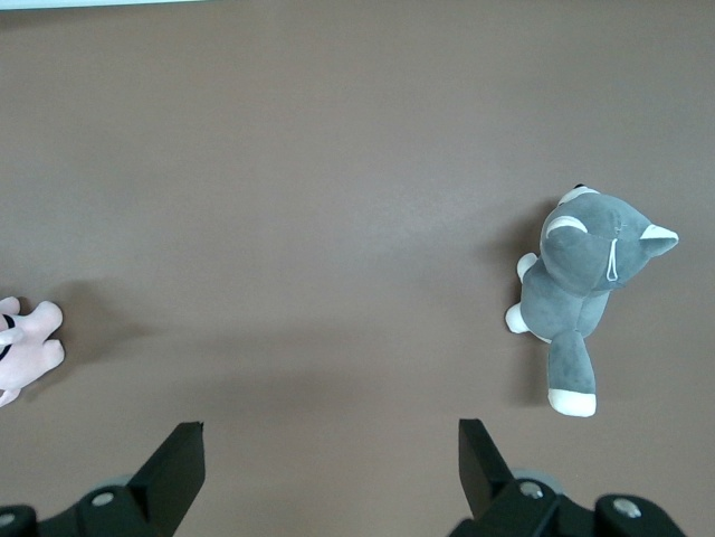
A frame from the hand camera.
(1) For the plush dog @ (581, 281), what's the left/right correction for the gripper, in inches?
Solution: right by 10.4 inches
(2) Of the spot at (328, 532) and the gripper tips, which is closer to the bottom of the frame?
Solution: the spot at (328, 532)
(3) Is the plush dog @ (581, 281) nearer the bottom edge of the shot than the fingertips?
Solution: no
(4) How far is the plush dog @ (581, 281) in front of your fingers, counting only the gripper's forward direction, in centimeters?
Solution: ~32.2 centimeters
